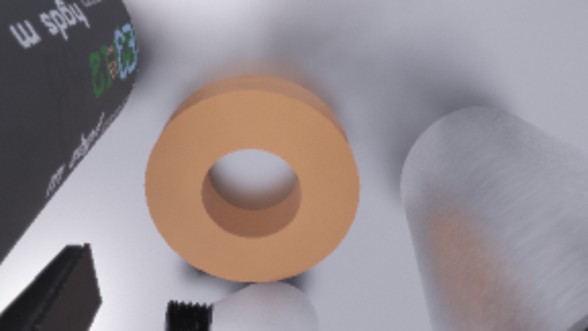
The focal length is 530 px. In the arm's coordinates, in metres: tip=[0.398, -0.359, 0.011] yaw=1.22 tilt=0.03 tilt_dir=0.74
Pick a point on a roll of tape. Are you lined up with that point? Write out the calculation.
Roll of tape: at (243, 231)
Spot straight below the gripper: (296, 155)
Gap right in the image ~ -0.018 m
Gap up in the image ~ -0.020 m
Image right, in the arm's axes = (cos(yaw), sin(yaw)) = (cos(1.22), sin(1.22)) = (0.344, 0.939)
Image up, in the arm's axes = (-sin(yaw), cos(yaw)) = (-0.939, 0.344)
Move = gap right * image right + gap up * image up = -0.018 * (0.344, 0.939) + (-0.020) * (-0.939, 0.344) = (0.013, -0.024) m
Goal = tip + move = (0.398, -0.359) + (0.013, -0.024) = (0.411, -0.383) m
Distance to move = sqrt(0.013**2 + (-0.024)**2) = 0.027 m
Lined up (within 0.02 m)? 0.027 >= 0.02, so no
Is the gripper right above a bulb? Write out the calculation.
Bulb: at (252, 325)
Spot straight below the gripper: (296, 155)
Gap right in the image ~ -0.016 m
Gap up in the image ~ -0.050 m
Image right, in the arm's axes = (cos(yaw), sin(yaw)) = (cos(1.22), sin(1.22)) = (0.344, 0.939)
Image up, in the arm's axes = (-sin(yaw), cos(yaw)) = (-0.939, 0.344)
Move = gap right * image right + gap up * image up = -0.016 * (0.344, 0.939) + (-0.050) * (-0.939, 0.344) = (0.041, -0.032) m
Goal = tip + move = (0.398, -0.359) + (0.041, -0.032) = (0.439, -0.391) m
Distance to move = sqrt(0.041**2 + (-0.032)**2) = 0.052 m
Lined up (within 0.02 m)? 0.052 >= 0.02, so no
